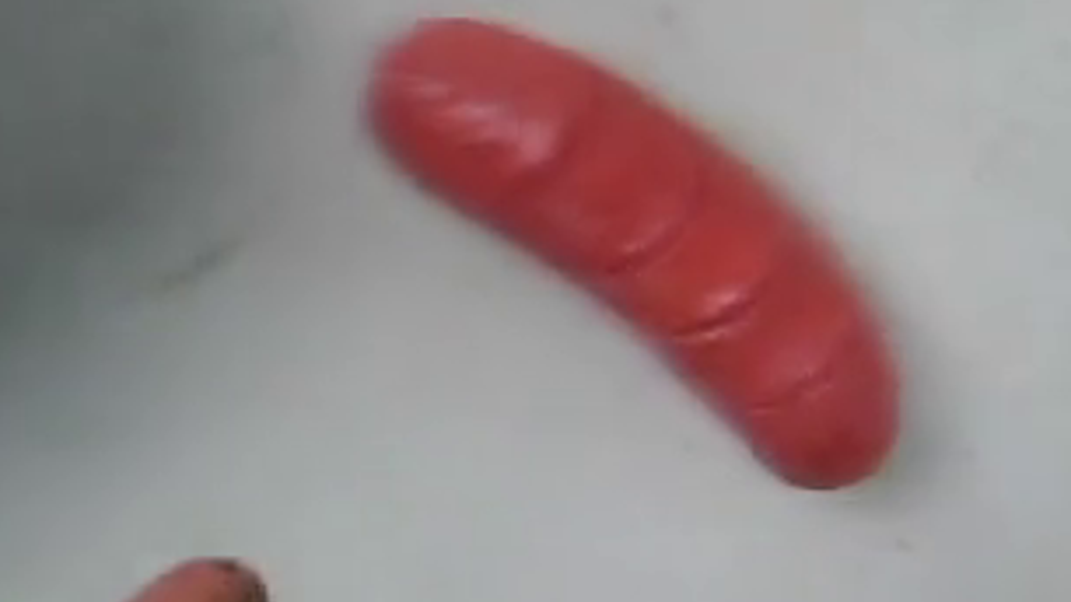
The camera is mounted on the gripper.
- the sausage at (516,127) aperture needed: 2.7 centimetres
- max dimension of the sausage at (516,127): 8.8 centimetres
